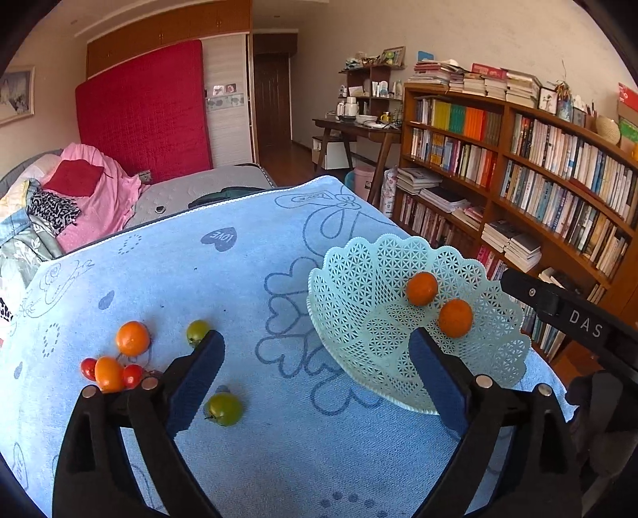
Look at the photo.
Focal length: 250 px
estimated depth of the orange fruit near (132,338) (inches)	8
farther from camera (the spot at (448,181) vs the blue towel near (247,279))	spot at (448,181)
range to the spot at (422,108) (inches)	53
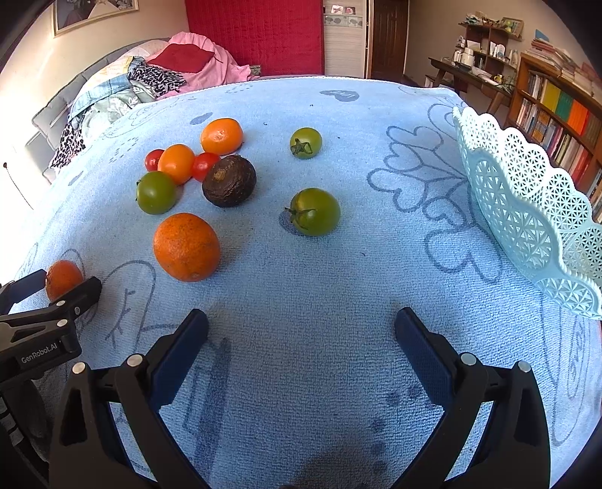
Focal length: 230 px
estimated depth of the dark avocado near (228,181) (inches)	6
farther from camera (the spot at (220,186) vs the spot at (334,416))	spot at (220,186)
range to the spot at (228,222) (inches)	6
